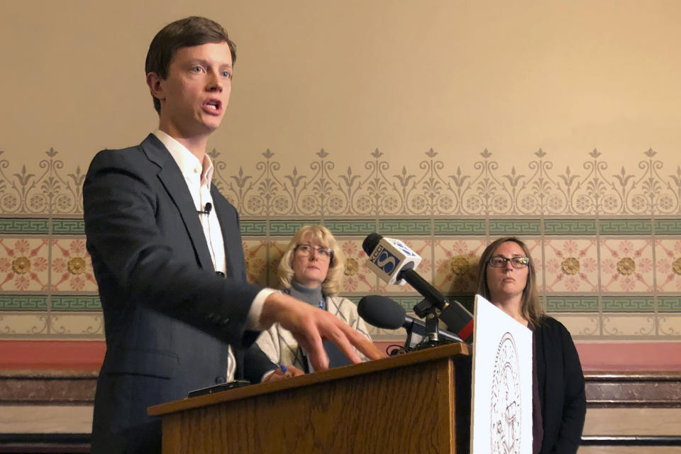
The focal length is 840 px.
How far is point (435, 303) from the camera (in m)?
1.561
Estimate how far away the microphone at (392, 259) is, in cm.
164.6
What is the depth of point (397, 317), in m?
1.510
